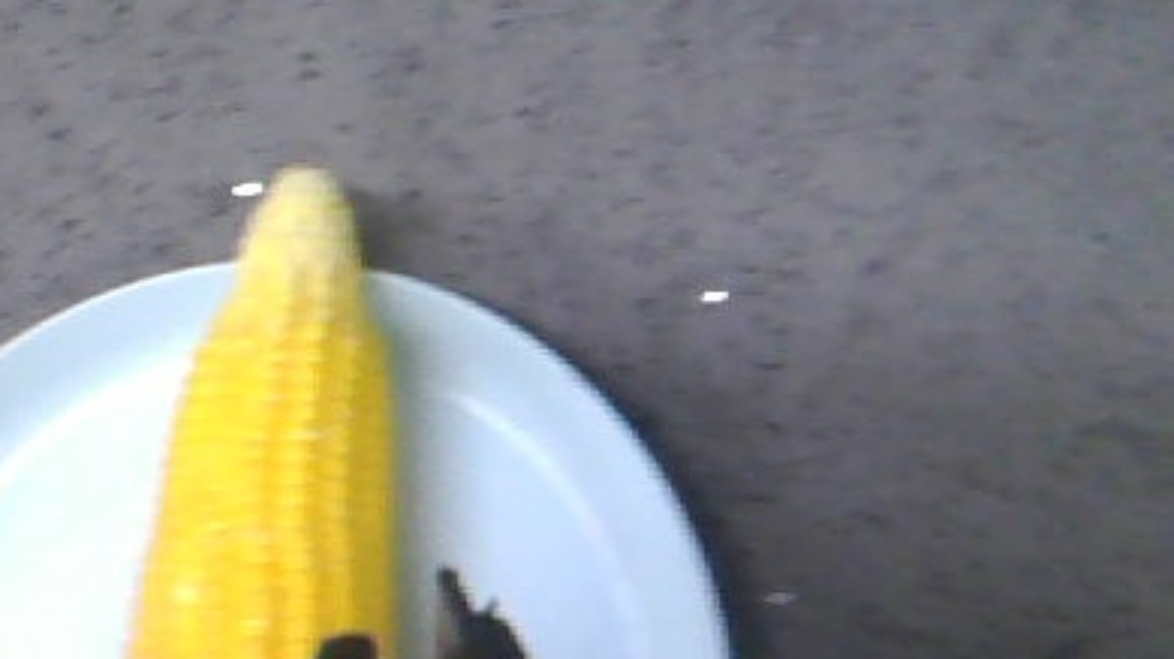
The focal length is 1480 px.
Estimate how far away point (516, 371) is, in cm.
28.5
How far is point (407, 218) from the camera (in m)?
0.317
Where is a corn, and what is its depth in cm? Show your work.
Pixel: (272, 552)
Endpoints: (147, 552), (392, 602)
Apparent size = √((392 − 147)² + (602 − 552)²) = 250 px
Real size ≈ 4.4 cm
Distance = focal length × real size ÷ apparent size = 1480 × 4.4 ÷ 250 = 26.0 cm
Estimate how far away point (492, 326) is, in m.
0.286
